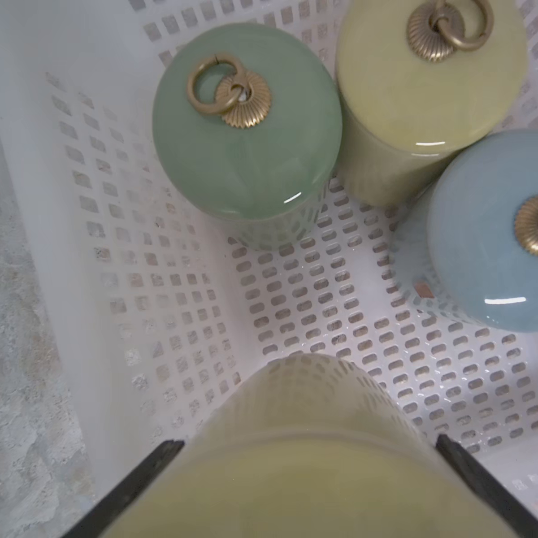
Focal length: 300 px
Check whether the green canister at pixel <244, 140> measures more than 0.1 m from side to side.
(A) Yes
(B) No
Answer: B
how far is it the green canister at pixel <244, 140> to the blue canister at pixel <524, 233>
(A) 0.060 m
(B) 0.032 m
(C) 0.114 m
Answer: C
